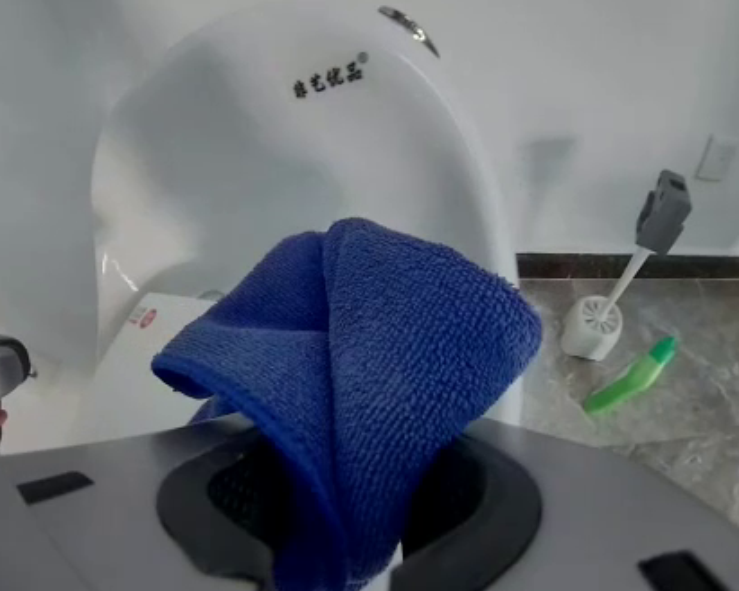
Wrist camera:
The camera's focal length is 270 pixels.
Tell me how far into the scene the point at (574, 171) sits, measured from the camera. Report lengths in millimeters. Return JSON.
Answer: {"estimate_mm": 403}
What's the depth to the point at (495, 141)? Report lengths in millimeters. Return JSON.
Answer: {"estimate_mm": 399}
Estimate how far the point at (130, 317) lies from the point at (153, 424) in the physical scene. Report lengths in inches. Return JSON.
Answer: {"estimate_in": 5.3}
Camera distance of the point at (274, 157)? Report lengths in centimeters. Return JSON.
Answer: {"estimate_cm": 16.6}
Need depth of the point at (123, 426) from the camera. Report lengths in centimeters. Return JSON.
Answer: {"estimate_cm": 17.7}
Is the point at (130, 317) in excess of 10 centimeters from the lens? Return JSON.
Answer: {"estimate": true}
